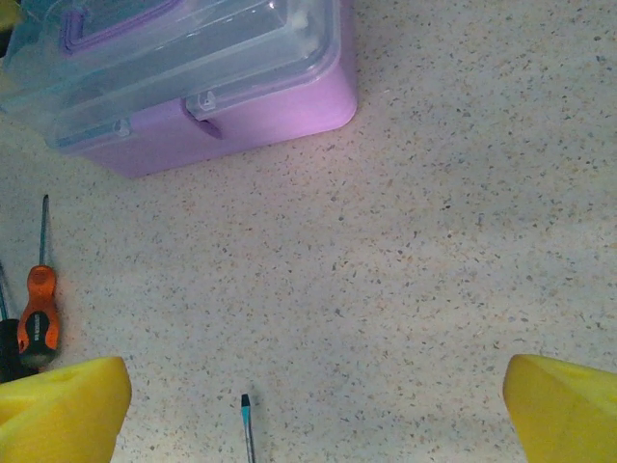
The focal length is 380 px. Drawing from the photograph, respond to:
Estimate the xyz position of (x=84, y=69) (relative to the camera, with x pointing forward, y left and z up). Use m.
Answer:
(0.255, 0.154, 0.113)

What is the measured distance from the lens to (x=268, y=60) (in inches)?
9.44

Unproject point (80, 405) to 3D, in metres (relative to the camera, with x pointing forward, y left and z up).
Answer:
(0.076, 0.046, -0.034)

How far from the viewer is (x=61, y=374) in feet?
0.26

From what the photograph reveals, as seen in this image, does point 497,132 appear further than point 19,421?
Yes

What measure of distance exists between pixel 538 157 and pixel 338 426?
213mm

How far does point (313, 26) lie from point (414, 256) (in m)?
0.16

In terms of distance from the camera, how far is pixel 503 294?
0.733 feet

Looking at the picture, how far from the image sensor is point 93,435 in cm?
8.0

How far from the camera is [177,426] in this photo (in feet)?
0.93

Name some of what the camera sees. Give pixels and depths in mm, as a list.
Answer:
- case (194, 87): 261 mm

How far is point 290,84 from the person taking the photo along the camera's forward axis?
24.2cm

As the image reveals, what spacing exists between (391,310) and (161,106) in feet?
0.71

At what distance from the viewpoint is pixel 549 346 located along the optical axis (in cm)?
20.7

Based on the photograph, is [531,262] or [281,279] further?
[281,279]

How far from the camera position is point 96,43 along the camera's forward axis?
0.25m

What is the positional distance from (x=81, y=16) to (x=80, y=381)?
0.957 feet

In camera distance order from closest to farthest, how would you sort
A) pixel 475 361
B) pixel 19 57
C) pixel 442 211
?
pixel 475 361 → pixel 442 211 → pixel 19 57
